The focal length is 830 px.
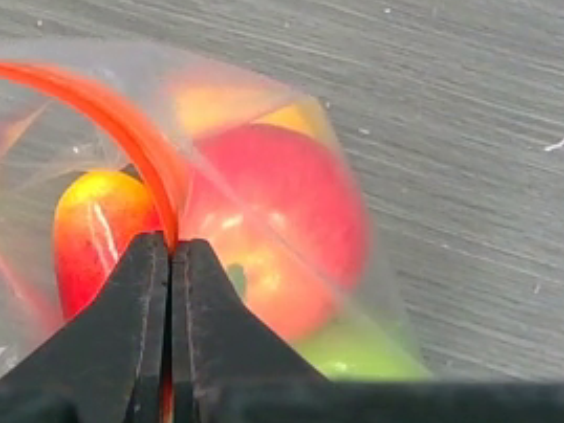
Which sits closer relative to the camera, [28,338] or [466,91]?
[28,338]

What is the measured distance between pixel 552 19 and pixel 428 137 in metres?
0.09

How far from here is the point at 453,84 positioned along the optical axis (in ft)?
1.32

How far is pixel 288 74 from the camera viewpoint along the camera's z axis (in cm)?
40.2

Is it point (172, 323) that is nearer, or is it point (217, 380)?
point (217, 380)

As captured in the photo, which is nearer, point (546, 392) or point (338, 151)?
point (546, 392)

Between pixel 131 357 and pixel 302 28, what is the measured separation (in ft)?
1.10

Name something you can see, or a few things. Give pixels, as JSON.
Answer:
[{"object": "zipper", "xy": [78, 105]}]

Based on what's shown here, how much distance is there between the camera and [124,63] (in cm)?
39.7

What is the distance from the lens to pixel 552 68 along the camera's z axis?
40.5 centimetres

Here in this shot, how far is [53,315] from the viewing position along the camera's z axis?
1.214 feet

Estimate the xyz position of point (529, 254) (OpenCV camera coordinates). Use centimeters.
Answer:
(10.9, 1.9, 38.6)

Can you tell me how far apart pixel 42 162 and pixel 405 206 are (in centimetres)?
17.2

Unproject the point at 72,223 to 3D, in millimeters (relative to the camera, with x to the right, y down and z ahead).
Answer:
(-83, 5, 318)

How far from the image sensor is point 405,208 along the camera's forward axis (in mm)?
389

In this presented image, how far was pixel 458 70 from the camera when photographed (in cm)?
40.4

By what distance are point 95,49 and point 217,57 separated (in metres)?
0.06

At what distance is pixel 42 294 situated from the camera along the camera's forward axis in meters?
0.37
